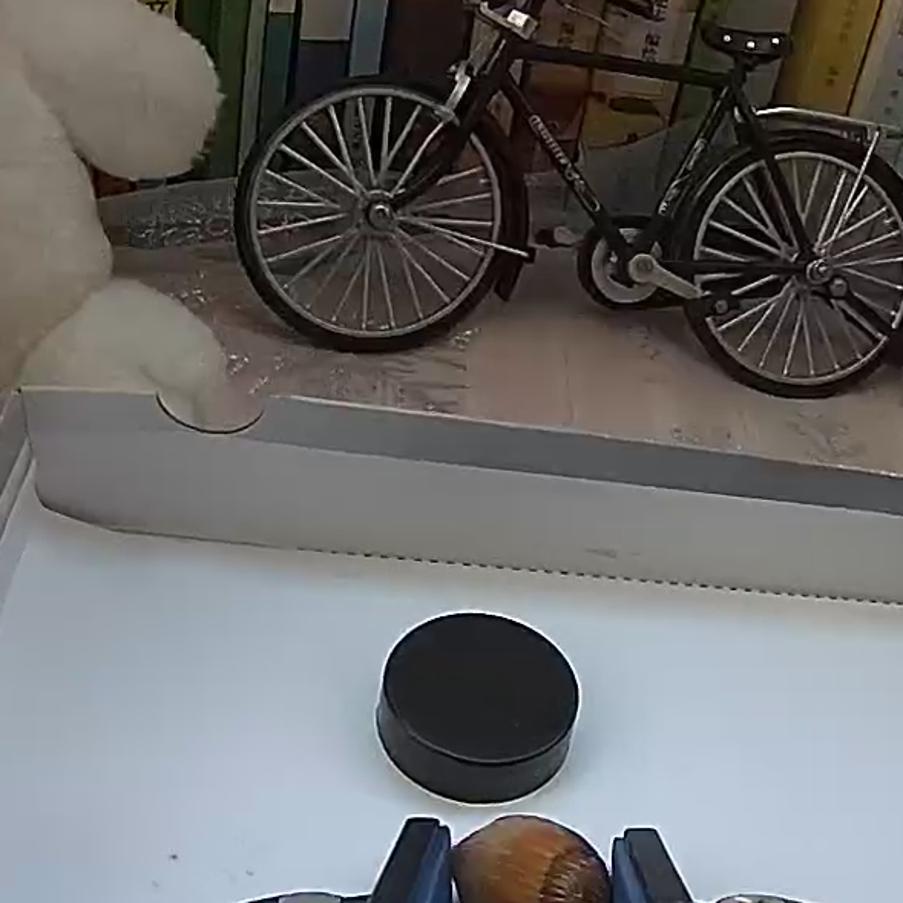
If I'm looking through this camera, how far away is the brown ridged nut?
15.9 cm

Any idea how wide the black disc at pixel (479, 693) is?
3.2 cm

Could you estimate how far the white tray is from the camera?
19.8 cm

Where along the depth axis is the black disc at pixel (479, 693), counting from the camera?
18.9 cm

